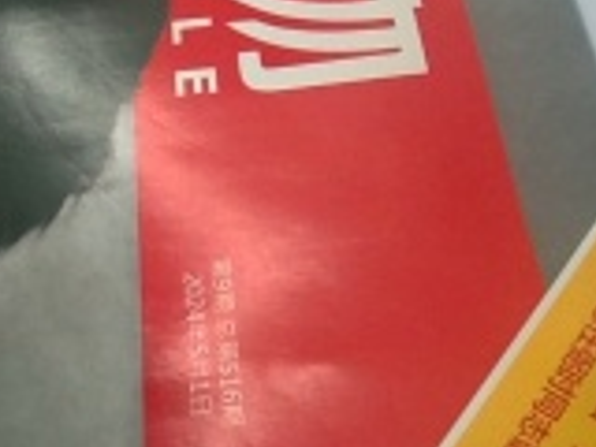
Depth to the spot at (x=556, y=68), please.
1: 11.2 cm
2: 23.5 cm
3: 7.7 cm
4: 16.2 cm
1
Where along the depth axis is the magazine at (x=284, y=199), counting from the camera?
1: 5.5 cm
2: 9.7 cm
2
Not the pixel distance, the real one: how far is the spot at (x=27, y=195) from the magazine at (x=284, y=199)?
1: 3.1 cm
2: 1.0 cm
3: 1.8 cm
1
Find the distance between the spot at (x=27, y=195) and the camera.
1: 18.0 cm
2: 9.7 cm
2
